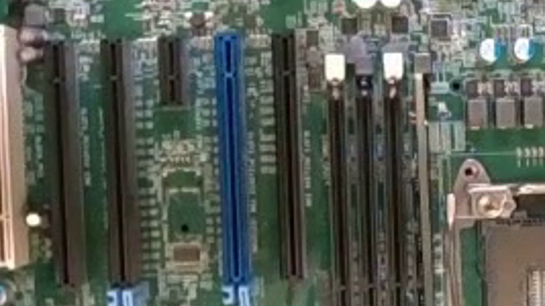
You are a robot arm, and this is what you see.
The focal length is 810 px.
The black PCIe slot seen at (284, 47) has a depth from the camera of 295 mm.
